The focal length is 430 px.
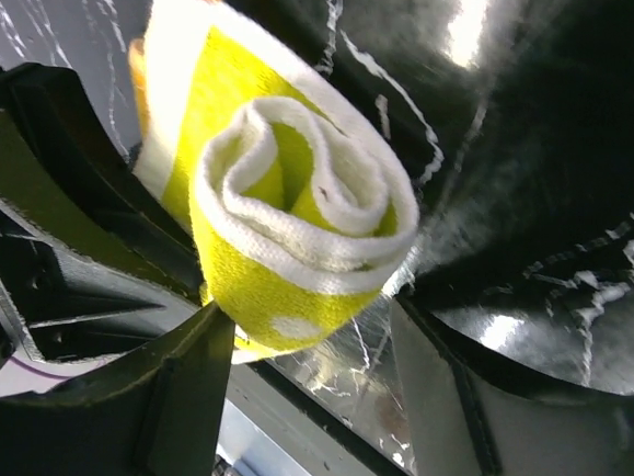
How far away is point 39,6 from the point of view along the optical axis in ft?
0.65

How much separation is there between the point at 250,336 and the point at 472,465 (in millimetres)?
75

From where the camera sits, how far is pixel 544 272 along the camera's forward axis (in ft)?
0.34

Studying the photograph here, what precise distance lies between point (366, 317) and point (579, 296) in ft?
0.27

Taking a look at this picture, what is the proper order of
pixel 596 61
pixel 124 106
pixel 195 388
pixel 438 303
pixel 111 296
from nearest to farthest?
pixel 596 61, pixel 195 388, pixel 438 303, pixel 111 296, pixel 124 106

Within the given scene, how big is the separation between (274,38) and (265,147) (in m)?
0.03

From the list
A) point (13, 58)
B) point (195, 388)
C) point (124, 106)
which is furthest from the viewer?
point (13, 58)

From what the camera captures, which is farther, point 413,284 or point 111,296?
point 111,296

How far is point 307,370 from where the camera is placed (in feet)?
0.80

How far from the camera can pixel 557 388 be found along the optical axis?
0.225 ft

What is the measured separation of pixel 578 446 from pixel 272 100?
9.2cm

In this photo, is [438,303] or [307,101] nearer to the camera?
[307,101]

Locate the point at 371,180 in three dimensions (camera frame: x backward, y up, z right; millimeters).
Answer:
(-101, 13, 13)

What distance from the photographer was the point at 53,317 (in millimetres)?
158

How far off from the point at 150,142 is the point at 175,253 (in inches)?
1.84

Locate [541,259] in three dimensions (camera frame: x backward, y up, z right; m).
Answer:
(-0.102, -0.005, 0.054)

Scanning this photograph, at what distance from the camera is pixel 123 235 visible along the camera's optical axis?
0.570 feet

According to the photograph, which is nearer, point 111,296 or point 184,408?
point 184,408

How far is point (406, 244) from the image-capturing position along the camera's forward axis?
103mm

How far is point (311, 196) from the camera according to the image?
9.9cm

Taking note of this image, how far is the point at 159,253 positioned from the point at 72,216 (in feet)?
0.13

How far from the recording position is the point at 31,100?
144 mm

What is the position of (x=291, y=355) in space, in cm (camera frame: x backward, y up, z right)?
(-24.7, -6.8, -1.5)
